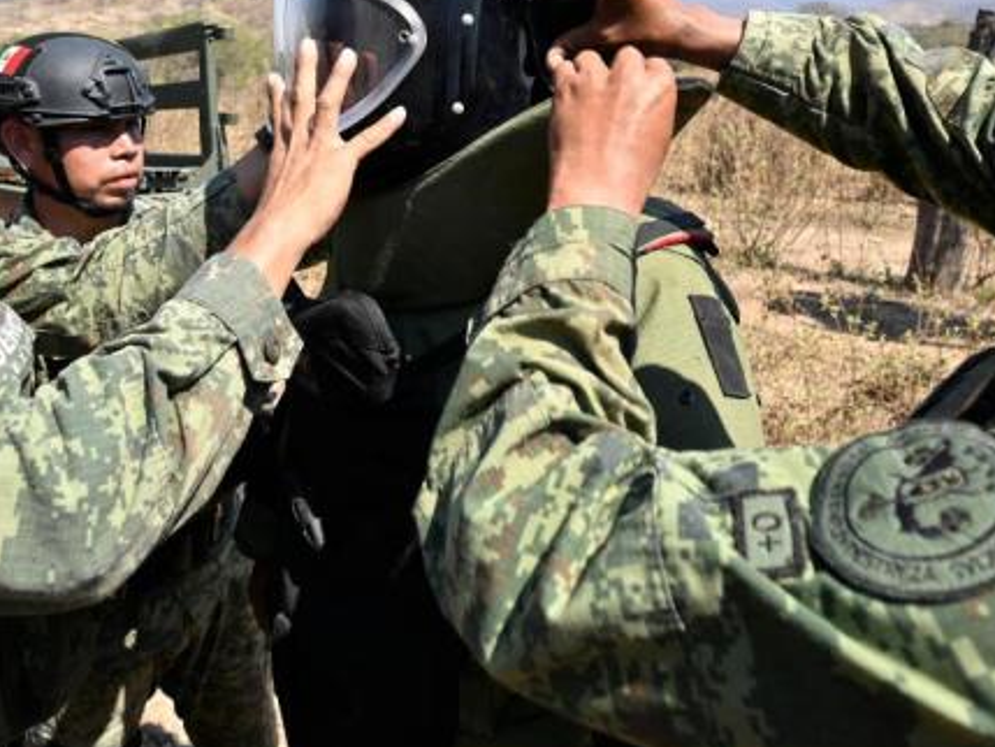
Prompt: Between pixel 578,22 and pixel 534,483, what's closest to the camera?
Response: pixel 534,483

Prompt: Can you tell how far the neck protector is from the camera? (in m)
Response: about 0.842 metres

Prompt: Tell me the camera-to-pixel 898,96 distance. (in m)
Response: about 0.843 metres

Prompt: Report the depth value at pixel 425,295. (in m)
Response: about 0.881 metres

